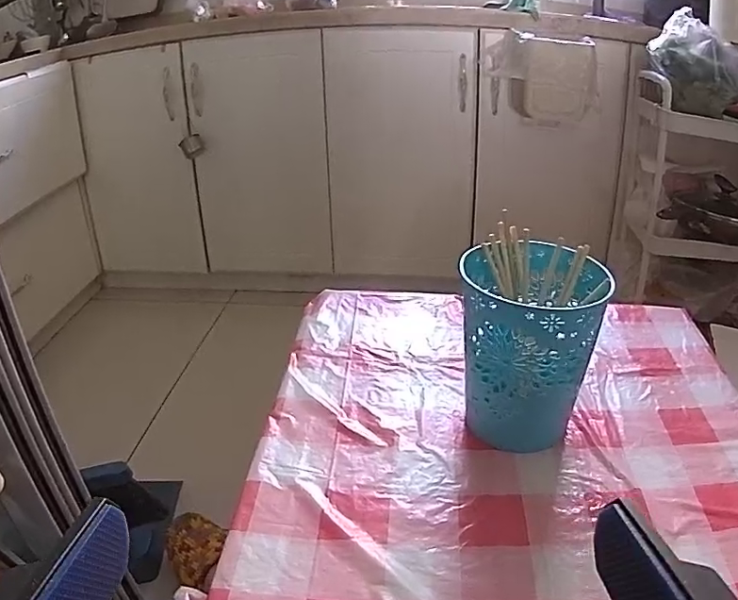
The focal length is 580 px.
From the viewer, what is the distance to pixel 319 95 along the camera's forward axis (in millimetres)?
1529

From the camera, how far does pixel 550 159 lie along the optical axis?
152.5cm

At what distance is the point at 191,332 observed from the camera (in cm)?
166.6

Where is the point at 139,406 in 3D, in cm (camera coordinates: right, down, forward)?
(-58.2, 26.4, 137.6)

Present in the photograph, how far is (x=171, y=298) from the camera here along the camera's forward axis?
1.840 metres

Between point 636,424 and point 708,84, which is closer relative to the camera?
point 636,424

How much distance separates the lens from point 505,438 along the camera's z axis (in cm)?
56.7

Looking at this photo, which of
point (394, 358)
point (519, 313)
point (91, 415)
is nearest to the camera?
point (519, 313)

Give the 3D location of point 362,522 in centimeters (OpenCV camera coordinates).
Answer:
(-0.5, 19.8, 49.4)

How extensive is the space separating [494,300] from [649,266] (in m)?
1.024

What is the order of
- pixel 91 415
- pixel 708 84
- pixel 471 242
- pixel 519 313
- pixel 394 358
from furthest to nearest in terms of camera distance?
pixel 471 242, pixel 91 415, pixel 708 84, pixel 394 358, pixel 519 313

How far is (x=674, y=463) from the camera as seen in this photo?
0.538 m

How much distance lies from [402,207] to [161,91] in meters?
0.789

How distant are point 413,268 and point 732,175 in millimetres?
1001

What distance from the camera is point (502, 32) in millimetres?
1389

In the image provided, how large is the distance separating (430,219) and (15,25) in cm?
181.1

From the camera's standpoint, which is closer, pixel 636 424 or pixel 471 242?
pixel 636 424

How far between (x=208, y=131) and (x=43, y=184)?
0.510 m

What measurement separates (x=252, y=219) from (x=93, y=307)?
637mm

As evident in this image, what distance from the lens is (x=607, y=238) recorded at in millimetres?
1606

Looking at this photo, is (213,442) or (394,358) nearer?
(394,358)

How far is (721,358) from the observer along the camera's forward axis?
1.033m

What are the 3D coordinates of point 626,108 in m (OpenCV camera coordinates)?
(0.704, -0.532, 1.425)
